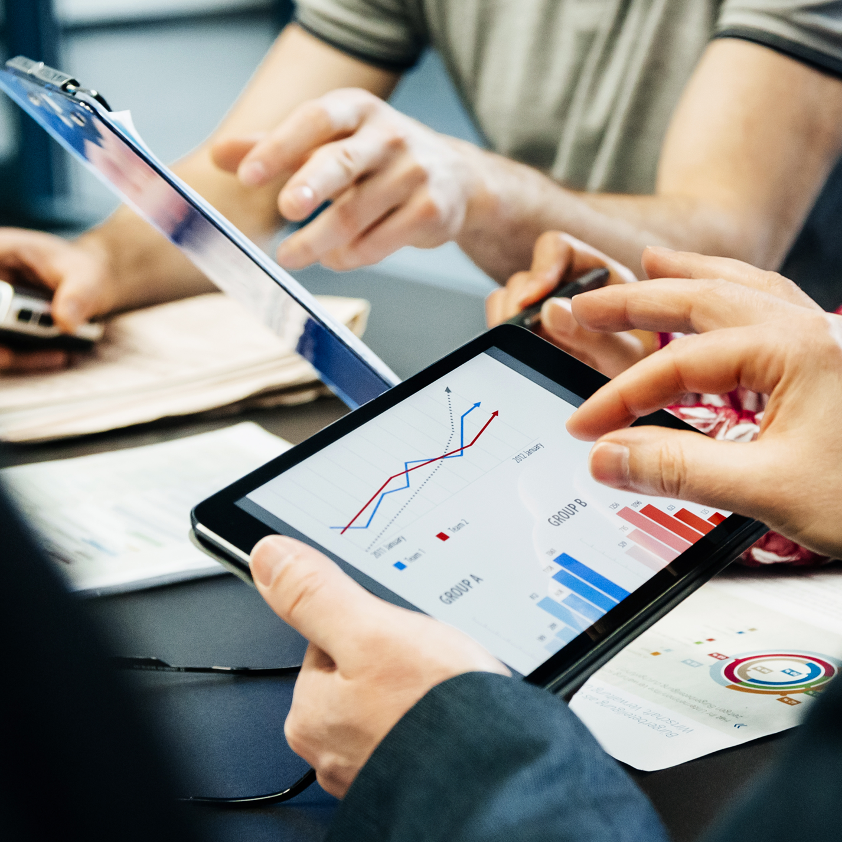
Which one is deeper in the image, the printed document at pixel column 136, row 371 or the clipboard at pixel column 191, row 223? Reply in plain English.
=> The printed document is deeper.
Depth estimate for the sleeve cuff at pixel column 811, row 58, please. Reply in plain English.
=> The depth is 115.4cm.
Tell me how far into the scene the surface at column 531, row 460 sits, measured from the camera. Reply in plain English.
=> That's 70.0cm.
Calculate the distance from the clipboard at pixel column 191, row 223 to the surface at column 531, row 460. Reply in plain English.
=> ~22.4cm
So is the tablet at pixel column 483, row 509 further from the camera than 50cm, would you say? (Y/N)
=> Y.
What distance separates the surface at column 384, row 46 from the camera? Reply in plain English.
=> About 135.0cm from the camera.
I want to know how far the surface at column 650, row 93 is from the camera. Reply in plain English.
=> Its depth is about 129.7cm.
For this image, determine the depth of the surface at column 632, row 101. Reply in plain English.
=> The camera is 129.8cm from the surface at column 632, row 101.
